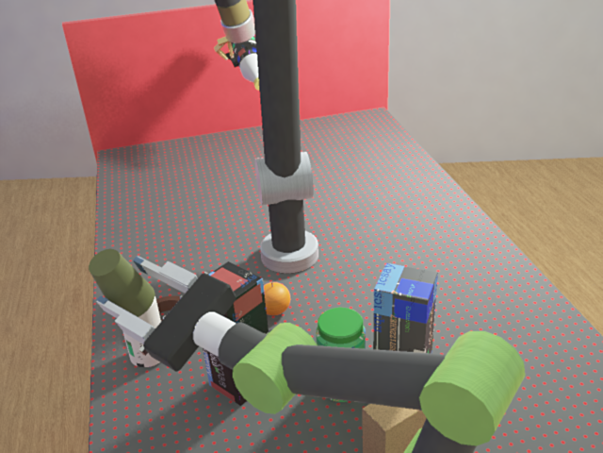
Could you estimate how far the surface at (251,150) is from the camera? Tell me briefly.
Estimated at 1.768 m.

What's the depth of the box at pixel (404,310) in this frame? Tell me briefly.
About 0.921 m.

Distance of the cup at pixel (121,282) from the lens? Tell me briefly.
Depth: 0.887 m.

Which has more distance from the camera: the surface at (15,59) or the surface at (256,421)? Answer in a sentence.
The surface at (15,59) is farther.

The surface at (251,150) and the box at pixel (404,310): distance? Tell me briefly.
approx 0.949 m

